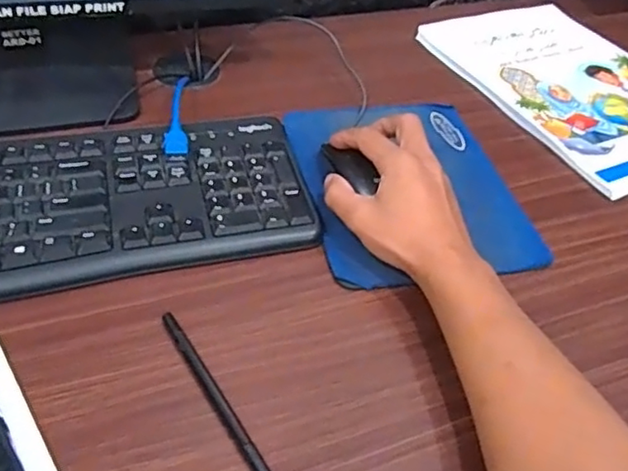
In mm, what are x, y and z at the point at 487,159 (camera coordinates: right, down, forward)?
(158, -70, 564)

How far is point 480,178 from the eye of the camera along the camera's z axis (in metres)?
0.54

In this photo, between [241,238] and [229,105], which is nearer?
[241,238]

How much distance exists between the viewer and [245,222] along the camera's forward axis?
452 mm

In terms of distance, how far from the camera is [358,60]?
25.88 inches

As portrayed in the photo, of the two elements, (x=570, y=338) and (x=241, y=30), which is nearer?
(x=570, y=338)

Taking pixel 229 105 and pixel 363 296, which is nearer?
pixel 363 296

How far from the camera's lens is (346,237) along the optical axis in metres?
0.46

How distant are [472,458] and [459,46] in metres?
0.48

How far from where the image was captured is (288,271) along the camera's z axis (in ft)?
1.46

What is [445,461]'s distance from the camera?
0.36 m

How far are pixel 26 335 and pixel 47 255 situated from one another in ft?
0.18

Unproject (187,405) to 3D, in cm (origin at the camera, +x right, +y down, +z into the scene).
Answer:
(-7.6, 10.0, 37.1)

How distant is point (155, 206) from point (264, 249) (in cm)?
8.6

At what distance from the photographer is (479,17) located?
0.75 m

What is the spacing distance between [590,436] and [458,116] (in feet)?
1.17

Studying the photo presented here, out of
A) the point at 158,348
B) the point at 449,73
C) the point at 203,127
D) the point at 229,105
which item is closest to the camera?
the point at 158,348

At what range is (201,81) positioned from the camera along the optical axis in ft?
1.99

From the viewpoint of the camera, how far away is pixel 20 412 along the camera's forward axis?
350 millimetres

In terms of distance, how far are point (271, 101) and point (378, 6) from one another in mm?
272

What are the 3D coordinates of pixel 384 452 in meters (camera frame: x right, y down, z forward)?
(0.040, 0.124, 0.365)

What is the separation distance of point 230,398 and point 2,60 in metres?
0.40

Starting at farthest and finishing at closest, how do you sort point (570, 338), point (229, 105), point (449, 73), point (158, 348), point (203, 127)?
point (449, 73) → point (229, 105) → point (203, 127) → point (570, 338) → point (158, 348)
